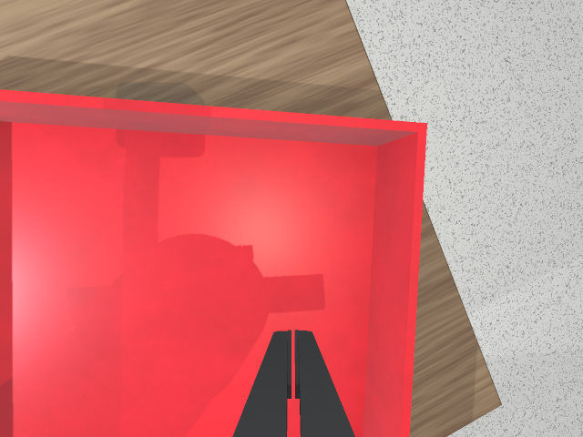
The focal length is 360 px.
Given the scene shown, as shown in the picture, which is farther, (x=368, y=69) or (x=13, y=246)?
(x=368, y=69)

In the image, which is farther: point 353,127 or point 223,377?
point 223,377

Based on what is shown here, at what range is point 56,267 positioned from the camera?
0.230 m

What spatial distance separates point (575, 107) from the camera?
1378 millimetres

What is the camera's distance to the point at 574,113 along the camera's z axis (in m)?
1.379

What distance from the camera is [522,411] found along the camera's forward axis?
1.419 m

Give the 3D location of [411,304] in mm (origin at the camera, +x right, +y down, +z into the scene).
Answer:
(70, 50, 210)

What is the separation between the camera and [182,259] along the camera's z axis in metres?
0.243

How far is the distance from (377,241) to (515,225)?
4.463 ft

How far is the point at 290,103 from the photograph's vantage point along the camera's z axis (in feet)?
0.825

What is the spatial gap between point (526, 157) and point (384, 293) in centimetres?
141.5

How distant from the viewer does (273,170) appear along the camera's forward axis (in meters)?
0.249

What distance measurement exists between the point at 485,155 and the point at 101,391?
1.418m

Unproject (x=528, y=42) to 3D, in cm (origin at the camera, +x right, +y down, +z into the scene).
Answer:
(87.7, -65.2, 132.9)

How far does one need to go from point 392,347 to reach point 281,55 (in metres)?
0.209

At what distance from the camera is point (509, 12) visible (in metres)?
1.309

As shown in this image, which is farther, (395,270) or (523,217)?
(523,217)

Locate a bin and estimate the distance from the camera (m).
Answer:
(200,262), 0.245 m
